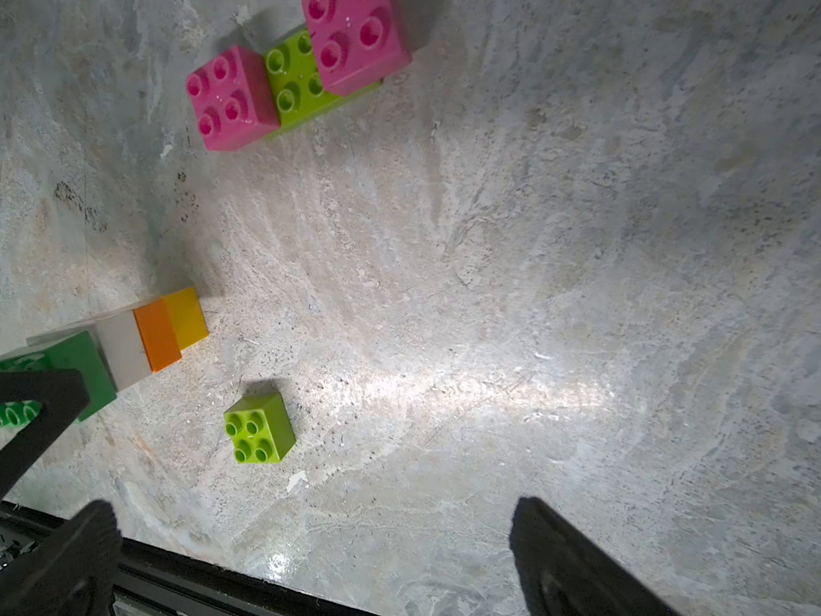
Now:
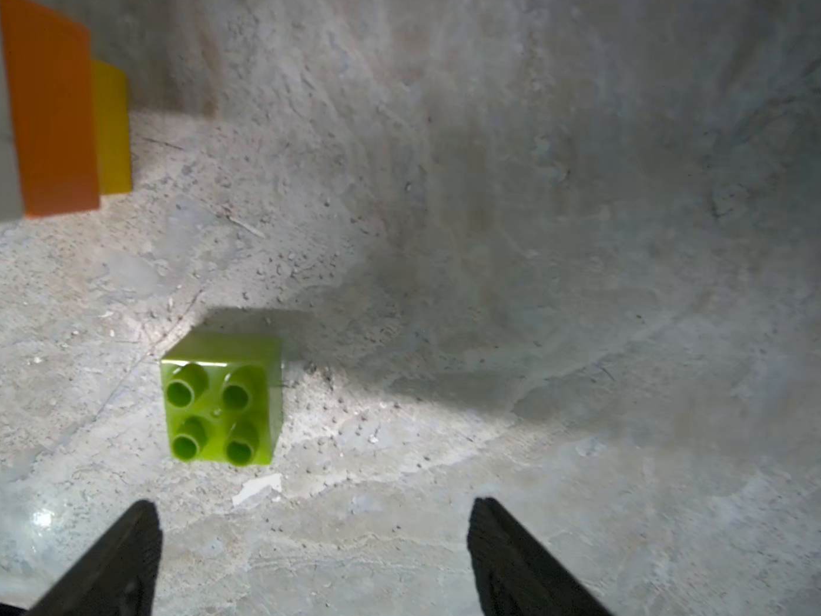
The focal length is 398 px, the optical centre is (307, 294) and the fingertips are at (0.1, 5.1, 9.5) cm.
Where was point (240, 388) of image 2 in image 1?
[252, 423]
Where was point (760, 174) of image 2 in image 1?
[478, 257]
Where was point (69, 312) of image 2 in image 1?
[194, 395]
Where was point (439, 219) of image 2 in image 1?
[329, 319]
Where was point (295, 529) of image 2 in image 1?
[321, 504]
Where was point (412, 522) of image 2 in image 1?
[380, 495]
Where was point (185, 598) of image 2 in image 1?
[282, 554]
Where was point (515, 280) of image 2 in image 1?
[377, 342]
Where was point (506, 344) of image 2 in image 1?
[387, 378]
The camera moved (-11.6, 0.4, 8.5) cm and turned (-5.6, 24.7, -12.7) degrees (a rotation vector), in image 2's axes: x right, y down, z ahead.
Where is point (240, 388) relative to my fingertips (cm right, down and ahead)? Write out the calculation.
Match in image 1: (252, 423)
Lens distortion: small
Corrected for the turn = (252, 423) rotated by (5.6, -24.7, 12.7) degrees = (29, 362)
Disparity in x = 29 - 240 = -211 px
Pixels from centre = 29 - 307 = -278 px
Depth = (focal length * move right - pixels from centre * move ahead) / disparity = (398 * (-11.6) - (-278) * 8.5) / (-211) = (-4616.8 - (-2363)) / (-211) = -2253.8 / (-211) = 10.7 cm
Right of the camera = (x - centre x) * depth / focal length = (240 - 307) * 10.7 / 398 = -1.8 cm
Down from the camera = (y - centre y) * depth / focal length = (388 - 294) * 10.7 / 398 = 2.5 cm
Offset = (right, down, depth) - fingertips = (-1.8, 2.5, 10.7) - (0.1, 5.1, 9.5) = (-1.9, -2.6, 1.2) cm
Between the fingers? no
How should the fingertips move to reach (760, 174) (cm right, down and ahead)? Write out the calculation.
Match in image 1: (478, 257)
Lens distortion: small
Corrected for the turn = (478, 257) rotated by (5.6, -24.7, 12.7) degrees = (307, 239)
Disparity in x = 307 - 760 = -453 px
Pixels from centre = 307 - 307 = 0 px
Depth = (focal length * move right - pixels from centre * move ahead) / disparity = (398 * (-11.6) - 0 * 8.5) / (-453) = (-4616.8 - 0) / (-453) = -4616.8 / (-453) = 10.2 cm
Right of the camera ~ 11.7 cm
Down from the camera ~ -2.9 cm
Offset = (right, down, depth) - fingertips = (11.7, -2.9, 10.2) - (0.1, 5.1, 9.5) = (11.6, -8.0, 0.7) cm
Between the fingers? no
